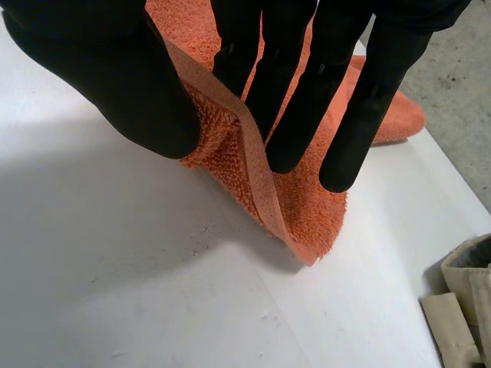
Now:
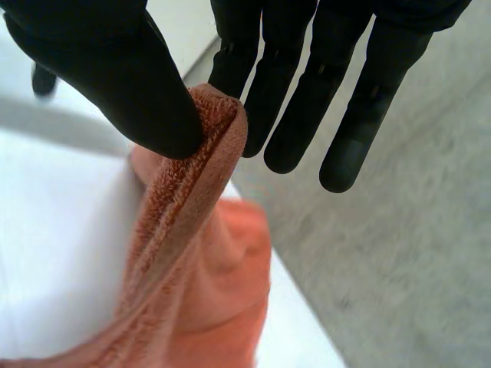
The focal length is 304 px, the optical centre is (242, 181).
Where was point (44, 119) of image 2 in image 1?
out of view
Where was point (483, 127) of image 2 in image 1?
out of view
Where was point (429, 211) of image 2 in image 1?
out of view
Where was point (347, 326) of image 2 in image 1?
[450, 108]
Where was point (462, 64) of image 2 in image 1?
out of view
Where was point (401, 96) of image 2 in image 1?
out of view
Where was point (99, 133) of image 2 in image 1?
out of view
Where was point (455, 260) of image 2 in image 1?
out of view
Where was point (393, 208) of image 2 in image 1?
out of view
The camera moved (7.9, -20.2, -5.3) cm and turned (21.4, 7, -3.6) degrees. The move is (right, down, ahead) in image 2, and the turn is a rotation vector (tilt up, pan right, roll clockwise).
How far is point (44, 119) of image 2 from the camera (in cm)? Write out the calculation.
Match in image 1: out of view, so can't triangulate
Depth ≈ 45.7 cm
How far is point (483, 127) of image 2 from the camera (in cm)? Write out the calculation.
Match in image 1: out of view, so can't triangulate
Depth ≈ 52.6 cm
